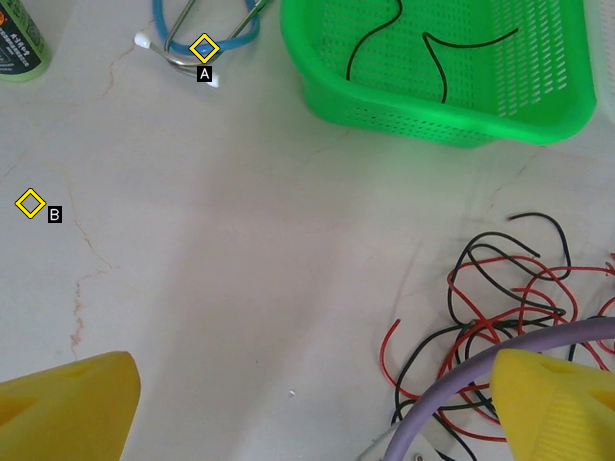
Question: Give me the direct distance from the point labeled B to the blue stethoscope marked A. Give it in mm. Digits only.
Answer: 186

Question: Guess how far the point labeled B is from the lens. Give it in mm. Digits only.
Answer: 285

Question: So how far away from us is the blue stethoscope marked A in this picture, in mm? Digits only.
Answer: 320

